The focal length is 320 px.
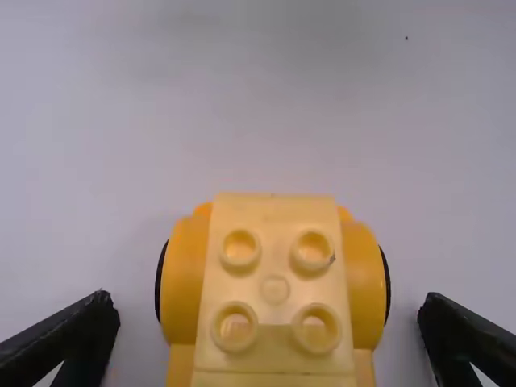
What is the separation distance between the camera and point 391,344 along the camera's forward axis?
99 millimetres

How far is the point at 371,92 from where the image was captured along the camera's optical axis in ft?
0.515

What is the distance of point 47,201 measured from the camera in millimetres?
121

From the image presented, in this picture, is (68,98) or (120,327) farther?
(68,98)

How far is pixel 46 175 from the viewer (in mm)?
127

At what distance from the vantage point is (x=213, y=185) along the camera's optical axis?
12.7 centimetres

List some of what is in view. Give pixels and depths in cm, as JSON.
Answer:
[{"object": "car", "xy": [275, 281], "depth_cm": 6.8}]

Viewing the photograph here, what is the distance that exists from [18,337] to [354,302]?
0.243 feet

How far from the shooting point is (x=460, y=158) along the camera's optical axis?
0.452 ft

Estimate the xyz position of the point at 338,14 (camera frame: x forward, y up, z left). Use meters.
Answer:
(0.191, 0.111, -0.045)

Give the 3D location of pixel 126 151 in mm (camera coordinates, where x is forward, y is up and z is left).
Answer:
(134, 19, 60)

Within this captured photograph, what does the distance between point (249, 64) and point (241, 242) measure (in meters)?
0.122

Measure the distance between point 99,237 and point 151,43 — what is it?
116 mm

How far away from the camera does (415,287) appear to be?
0.108 metres

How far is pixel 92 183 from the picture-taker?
0.126 metres

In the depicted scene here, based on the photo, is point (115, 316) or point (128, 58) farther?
point (128, 58)

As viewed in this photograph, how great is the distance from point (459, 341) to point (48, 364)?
95 millimetres

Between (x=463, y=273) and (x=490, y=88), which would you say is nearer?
(x=463, y=273)
